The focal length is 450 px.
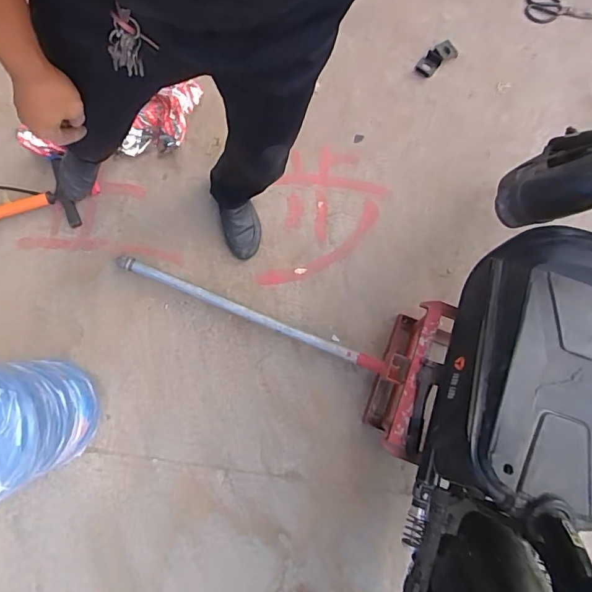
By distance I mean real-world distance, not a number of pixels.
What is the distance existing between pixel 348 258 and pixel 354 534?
27.99 inches

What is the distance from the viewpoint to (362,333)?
1247mm

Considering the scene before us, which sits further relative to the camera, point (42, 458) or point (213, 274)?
point (213, 274)

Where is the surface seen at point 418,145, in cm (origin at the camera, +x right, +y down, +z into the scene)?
(35.2, -44.1, 131.4)

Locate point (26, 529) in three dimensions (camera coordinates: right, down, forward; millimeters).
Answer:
(-672, 579, 1106)

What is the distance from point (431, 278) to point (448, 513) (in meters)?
0.594

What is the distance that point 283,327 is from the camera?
1.172 meters

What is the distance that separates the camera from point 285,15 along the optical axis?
0.477 m

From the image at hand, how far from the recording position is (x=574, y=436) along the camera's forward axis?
0.821m

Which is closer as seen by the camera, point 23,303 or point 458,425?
point 458,425

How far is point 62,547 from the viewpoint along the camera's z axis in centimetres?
111.1

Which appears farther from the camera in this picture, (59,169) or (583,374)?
(59,169)

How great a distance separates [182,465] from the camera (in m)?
1.154

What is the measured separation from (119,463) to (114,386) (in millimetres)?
191

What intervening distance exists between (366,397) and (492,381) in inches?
17.31

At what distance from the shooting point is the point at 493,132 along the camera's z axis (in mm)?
1318

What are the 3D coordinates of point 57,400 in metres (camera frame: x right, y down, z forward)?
(-0.500, 0.217, 0.915)

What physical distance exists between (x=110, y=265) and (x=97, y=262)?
0.122 ft

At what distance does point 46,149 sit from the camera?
44.15 inches

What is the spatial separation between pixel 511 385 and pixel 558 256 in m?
0.248

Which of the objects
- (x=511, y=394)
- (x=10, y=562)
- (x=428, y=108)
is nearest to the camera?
(x=511, y=394)

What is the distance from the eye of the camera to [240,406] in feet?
3.925

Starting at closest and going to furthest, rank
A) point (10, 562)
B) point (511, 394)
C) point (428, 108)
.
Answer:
point (511, 394)
point (10, 562)
point (428, 108)
